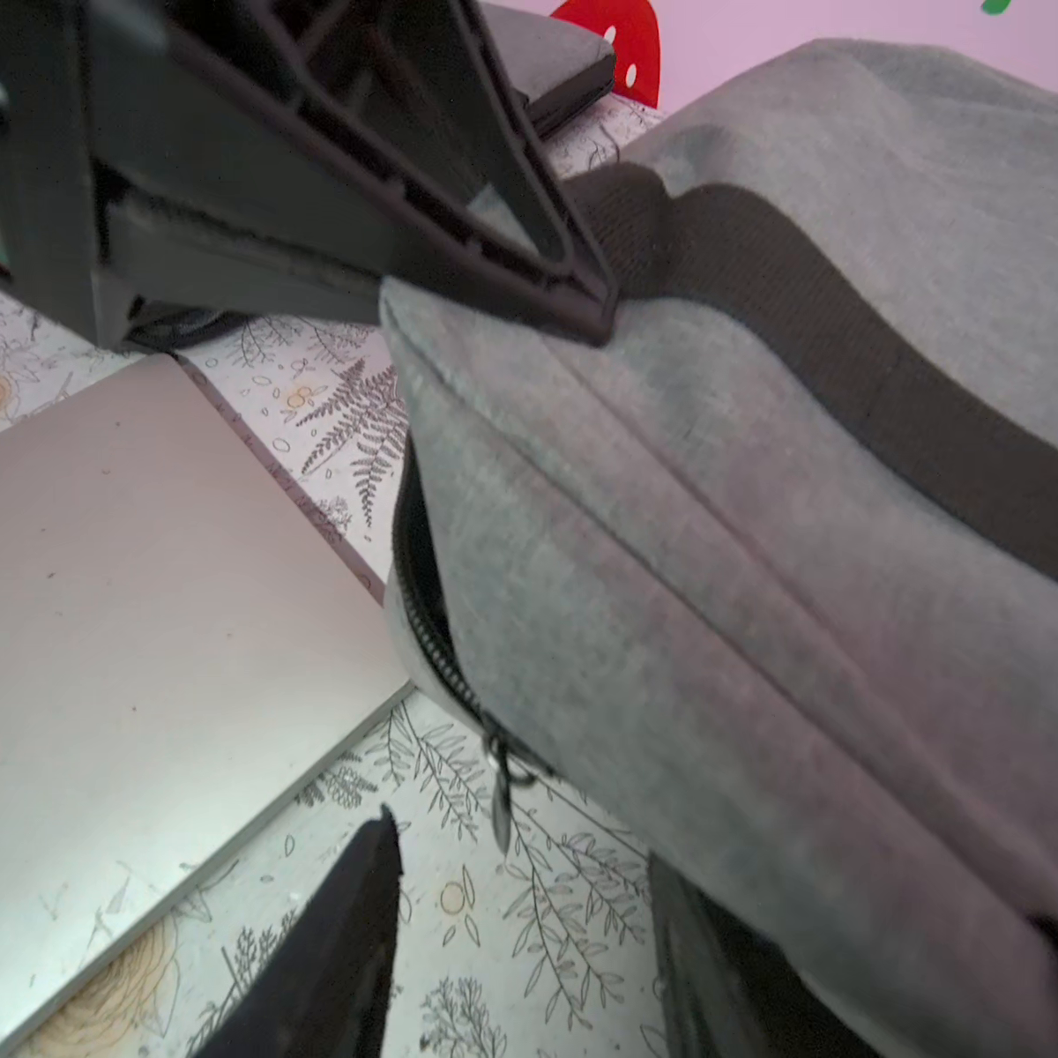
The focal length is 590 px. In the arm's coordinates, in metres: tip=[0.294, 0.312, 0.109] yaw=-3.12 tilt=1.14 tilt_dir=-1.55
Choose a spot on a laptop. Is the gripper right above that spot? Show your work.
Laptop: at (47, 670)
Going straight down, the gripper lands at: (527, 934)
Offset right in the picture ≈ -0.167 m
Offset up in the picture ≈ 0.070 m
Picture right, in the arm's axes = (cos(yaw), sin(yaw)) = (cos(-3.12), sin(-3.12)) = (-1.000, -0.022)
Picture up, in the arm's axes = (-sin(yaw), cos(yaw)) = (0.022, -1.000)
Move = offset right × picture right + offset up × picture up = -0.167 × (-1.000, -0.022) + 0.070 × (0.022, -1.000) = (0.169, -0.066) m
Target = tip + move = (0.294, 0.312) + (0.169, -0.066) = (0.463, 0.246) m
Length of the move = √(0.169² + (-0.066)²) = 0.181 m
Lined up (within 0.02 m)? 0.181 ≥ 0.02, so no
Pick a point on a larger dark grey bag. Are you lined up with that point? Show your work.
Larger dark grey bag: at (1010, 450)
Going straight down, the gripper lands at: (527, 934)
Offset right in the picture ≈ 0.105 m
Offset up in the picture ≈ 0.071 m
Picture right, in the arm's axes = (cos(yaw), sin(yaw)) = (cos(-3.12), sin(-3.12)) = (-1.000, -0.022)
Picture up, in the arm's axes = (-sin(yaw), cos(yaw)) = (0.022, -1.000)
Move = offset right × picture right + offset up × picture up = 0.105 × (-1.000, -0.022) + 0.071 × (0.022, -1.000) = (-0.103, -0.073) m
Target = tip + move = (0.294, 0.312) + (-0.103, -0.073) = (0.191, 0.239) m
Length of the move = √((-0.103)² + (-0.073)²) = 0.126 m
Lined up (within 0.02 m)? 0.126 ≥ 0.02, so no
